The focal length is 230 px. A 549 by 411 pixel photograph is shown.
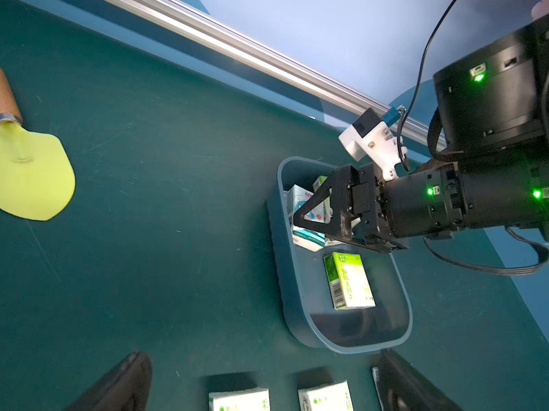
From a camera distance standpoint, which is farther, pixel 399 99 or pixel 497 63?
pixel 399 99

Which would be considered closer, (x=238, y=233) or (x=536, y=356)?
(x=238, y=233)

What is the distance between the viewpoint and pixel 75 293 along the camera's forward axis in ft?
0.641

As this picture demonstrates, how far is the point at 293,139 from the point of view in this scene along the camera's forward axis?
17.70 inches

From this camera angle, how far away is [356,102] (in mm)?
537

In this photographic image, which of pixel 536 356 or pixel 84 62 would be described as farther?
pixel 536 356

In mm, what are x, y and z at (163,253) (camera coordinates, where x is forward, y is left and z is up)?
(244, 121, -50)

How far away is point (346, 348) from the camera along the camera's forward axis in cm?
22.4

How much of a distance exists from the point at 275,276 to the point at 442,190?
0.630ft

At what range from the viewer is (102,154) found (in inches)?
10.56

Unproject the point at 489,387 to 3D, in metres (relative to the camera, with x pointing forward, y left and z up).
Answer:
(0.365, -0.344, -0.272)

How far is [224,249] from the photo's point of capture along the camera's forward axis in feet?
0.908

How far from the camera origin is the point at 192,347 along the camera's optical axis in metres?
0.215

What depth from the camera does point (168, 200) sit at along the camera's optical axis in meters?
0.276

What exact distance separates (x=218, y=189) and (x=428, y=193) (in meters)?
0.238

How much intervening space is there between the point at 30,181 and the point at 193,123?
20.3 centimetres

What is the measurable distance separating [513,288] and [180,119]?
0.782 m

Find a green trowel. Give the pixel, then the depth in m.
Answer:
(20,171), 0.218 m
